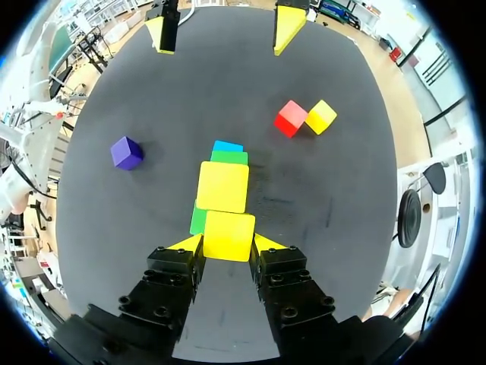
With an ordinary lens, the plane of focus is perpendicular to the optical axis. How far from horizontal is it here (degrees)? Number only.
8
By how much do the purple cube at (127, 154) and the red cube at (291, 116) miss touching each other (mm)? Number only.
175
